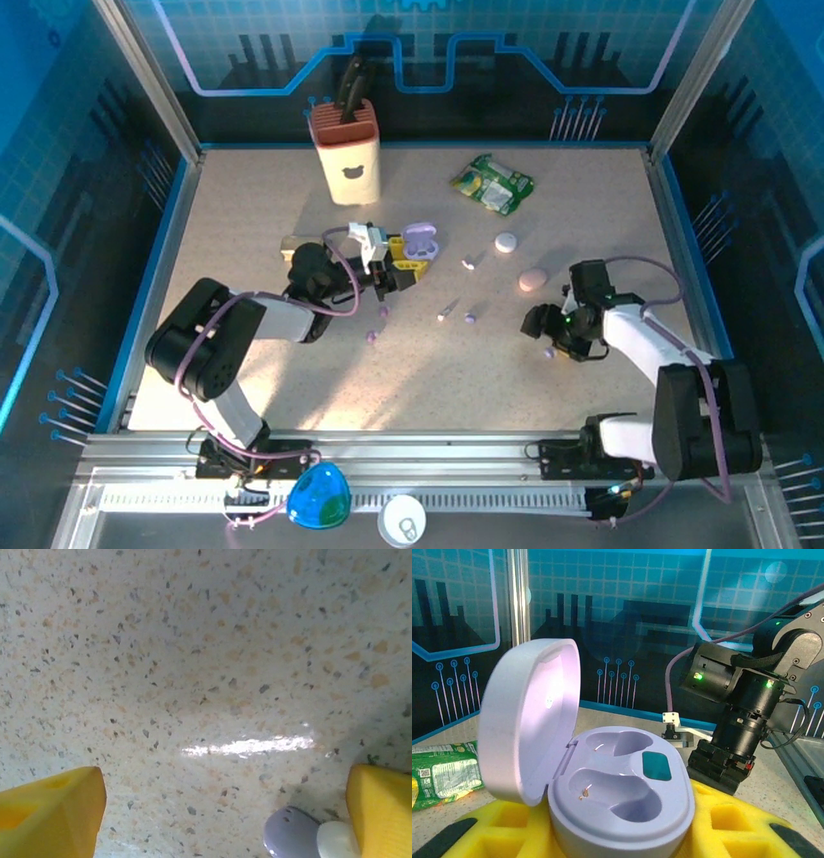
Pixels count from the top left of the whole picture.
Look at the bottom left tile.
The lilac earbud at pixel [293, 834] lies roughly 3.0 cm from the fingertips.
